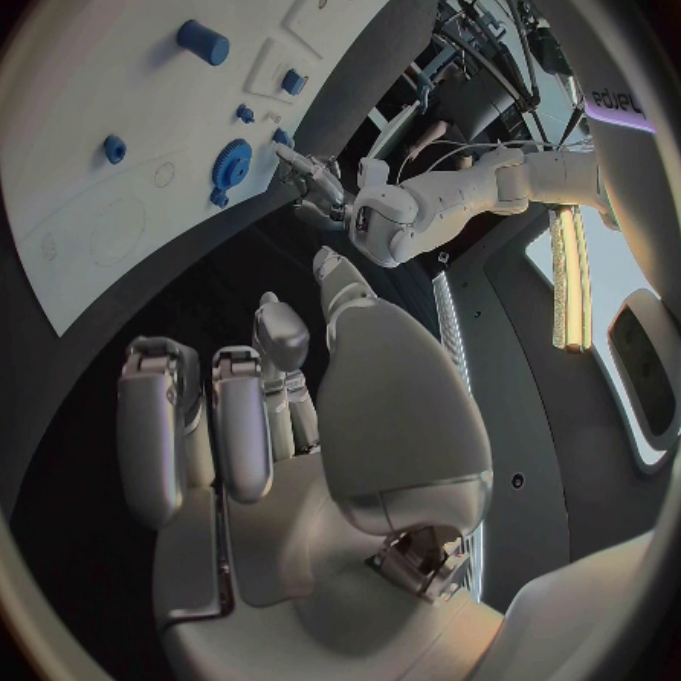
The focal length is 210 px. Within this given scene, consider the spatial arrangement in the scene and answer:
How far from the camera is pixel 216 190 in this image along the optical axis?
0.211 metres

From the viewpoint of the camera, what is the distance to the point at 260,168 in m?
0.282

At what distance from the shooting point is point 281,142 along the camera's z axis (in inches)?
9.61

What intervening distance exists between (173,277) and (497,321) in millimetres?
2214

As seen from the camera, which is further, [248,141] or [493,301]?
[493,301]

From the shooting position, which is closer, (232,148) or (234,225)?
(232,148)

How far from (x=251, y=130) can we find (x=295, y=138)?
150 mm

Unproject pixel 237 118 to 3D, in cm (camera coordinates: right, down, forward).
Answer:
(-10.9, -19.4, 15.5)

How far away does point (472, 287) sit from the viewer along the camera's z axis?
2.113 metres

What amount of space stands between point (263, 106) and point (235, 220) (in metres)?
0.222

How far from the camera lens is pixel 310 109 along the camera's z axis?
0.263m

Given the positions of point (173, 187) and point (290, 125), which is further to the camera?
point (290, 125)

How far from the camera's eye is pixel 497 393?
1.315 metres

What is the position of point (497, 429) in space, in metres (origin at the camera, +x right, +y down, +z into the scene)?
(1.113, 0.509, 1.178)

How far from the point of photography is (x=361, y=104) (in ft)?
1.379

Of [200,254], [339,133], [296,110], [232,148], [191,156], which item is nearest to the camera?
[191,156]

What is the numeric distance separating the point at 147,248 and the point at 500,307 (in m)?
2.333

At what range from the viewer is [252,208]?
39.2 cm

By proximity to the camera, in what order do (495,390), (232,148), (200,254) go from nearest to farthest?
(232,148), (200,254), (495,390)

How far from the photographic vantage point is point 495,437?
3.803 feet

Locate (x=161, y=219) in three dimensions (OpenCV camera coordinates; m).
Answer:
(-0.194, -0.105, 0.155)

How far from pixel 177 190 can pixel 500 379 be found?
1.906 meters

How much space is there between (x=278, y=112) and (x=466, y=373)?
1909mm
